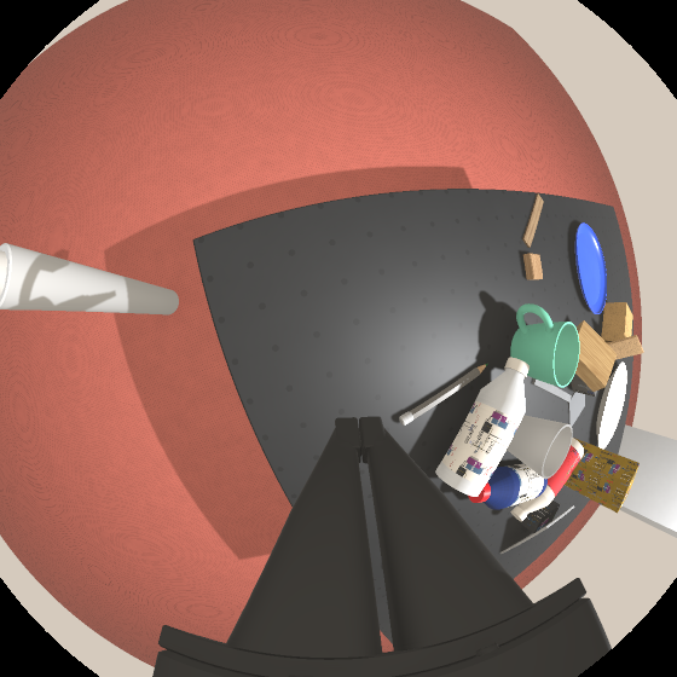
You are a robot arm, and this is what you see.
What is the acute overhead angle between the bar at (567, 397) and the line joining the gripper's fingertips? 21 degrees
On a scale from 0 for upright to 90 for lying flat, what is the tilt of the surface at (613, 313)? 0 degrees
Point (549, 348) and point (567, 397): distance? 9 inches
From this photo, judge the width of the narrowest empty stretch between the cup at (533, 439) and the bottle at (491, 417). 1 inch
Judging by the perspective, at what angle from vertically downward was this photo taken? 13 degrees
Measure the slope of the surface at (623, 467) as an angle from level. 90 degrees
